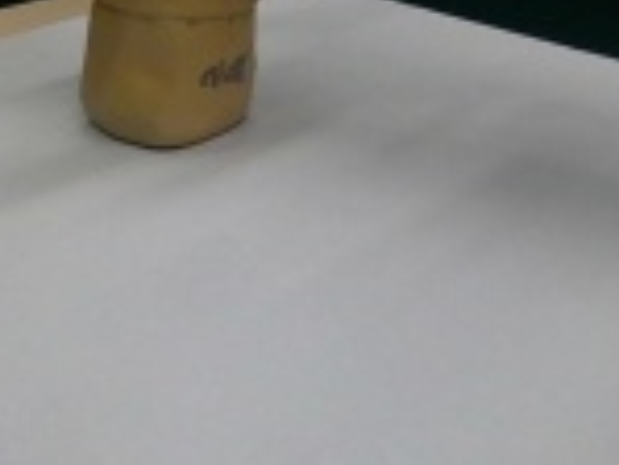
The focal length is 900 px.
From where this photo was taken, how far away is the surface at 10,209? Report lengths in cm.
34.9
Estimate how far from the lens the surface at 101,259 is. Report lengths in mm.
325
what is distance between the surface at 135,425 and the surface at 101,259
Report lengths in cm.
8.9
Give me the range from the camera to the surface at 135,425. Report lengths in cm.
25.3
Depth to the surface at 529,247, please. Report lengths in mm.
370
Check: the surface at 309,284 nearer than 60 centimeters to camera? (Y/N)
Y
